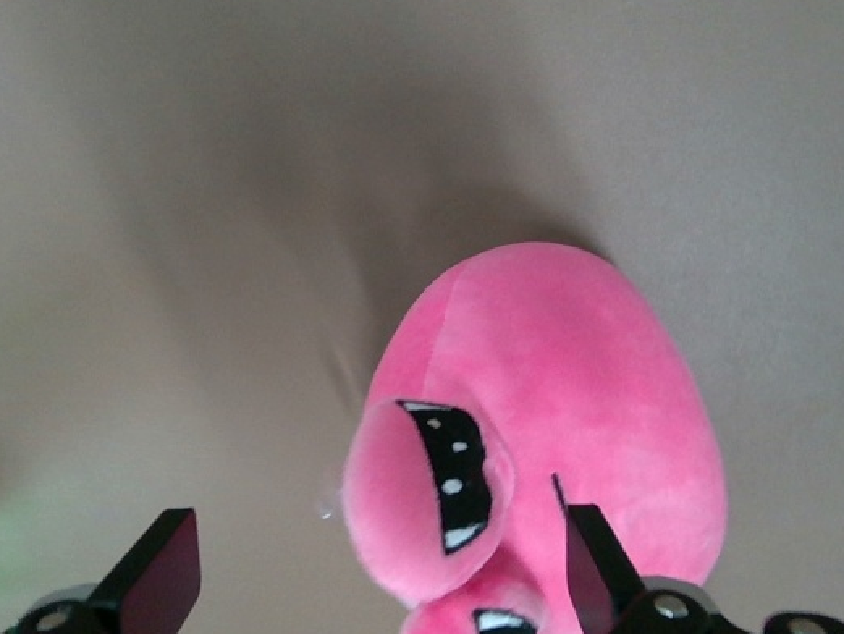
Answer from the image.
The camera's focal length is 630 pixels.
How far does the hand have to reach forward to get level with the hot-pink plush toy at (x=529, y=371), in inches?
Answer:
Approx. 2.6 inches
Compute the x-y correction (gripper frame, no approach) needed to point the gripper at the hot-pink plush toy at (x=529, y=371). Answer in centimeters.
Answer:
Right by 5.0 centimeters; up by 2.2 centimeters
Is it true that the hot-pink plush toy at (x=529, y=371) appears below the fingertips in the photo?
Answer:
No
